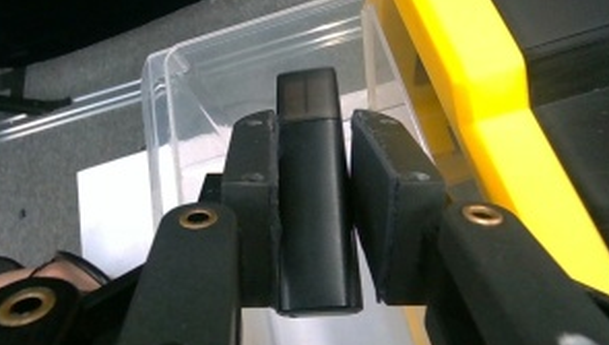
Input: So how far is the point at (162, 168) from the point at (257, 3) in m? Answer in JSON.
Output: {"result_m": 1.29}
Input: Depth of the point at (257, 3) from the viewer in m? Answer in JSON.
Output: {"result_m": 1.32}
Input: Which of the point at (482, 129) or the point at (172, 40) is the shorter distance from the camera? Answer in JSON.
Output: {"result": "point at (482, 129)"}
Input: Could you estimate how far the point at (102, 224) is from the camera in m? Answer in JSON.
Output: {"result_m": 0.45}
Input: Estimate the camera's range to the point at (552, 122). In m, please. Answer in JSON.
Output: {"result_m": 0.10}
